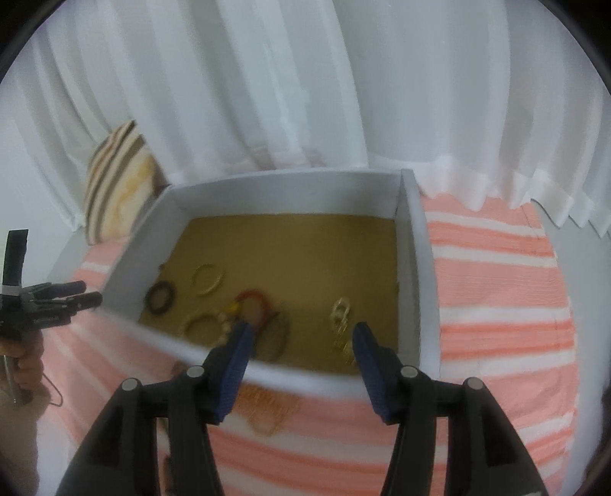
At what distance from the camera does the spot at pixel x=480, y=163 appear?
The depth is 29.5 cm.

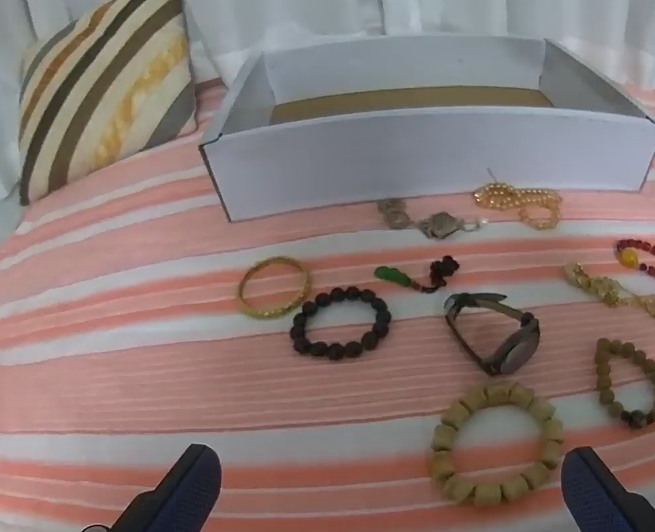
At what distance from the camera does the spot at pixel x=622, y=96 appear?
The depth is 36.7 cm.

